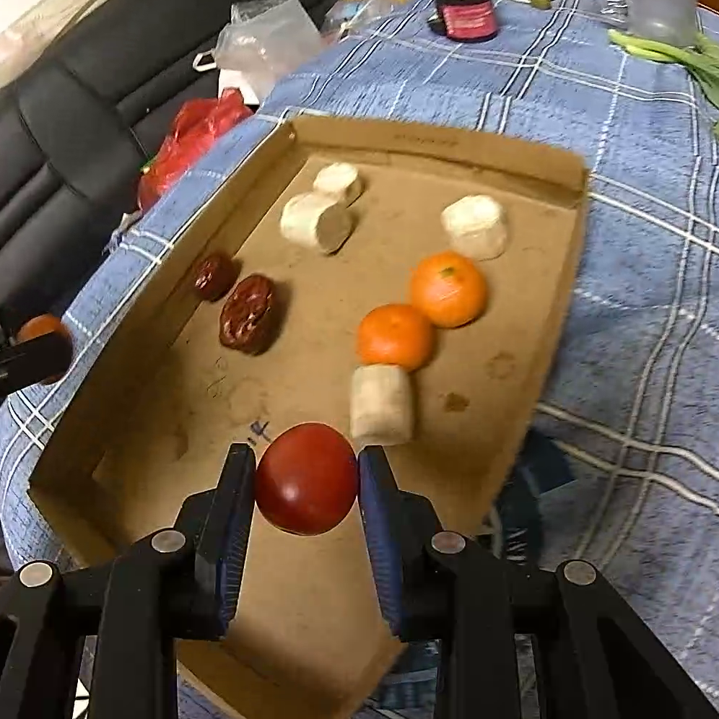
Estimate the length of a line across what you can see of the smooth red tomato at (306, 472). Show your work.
Physical size: about 3.1 cm
Edge pixels: (306, 422), (306, 536)
Apparent size = 536 - 422 = 114 px
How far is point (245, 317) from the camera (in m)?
0.224
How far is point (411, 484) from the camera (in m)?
0.178
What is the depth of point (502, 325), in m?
0.198
